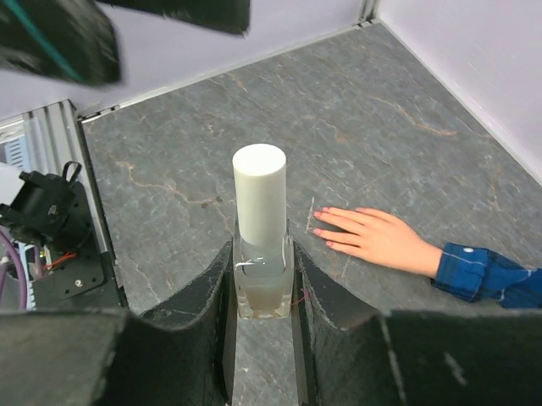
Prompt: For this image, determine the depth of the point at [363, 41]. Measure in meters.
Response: 0.743

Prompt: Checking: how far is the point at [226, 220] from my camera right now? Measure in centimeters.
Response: 54.4

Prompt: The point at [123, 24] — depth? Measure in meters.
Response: 0.594

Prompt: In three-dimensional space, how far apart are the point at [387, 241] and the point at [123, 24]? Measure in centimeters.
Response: 59.1

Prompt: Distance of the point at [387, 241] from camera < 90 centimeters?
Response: Yep.

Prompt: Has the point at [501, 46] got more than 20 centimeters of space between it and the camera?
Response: Yep.

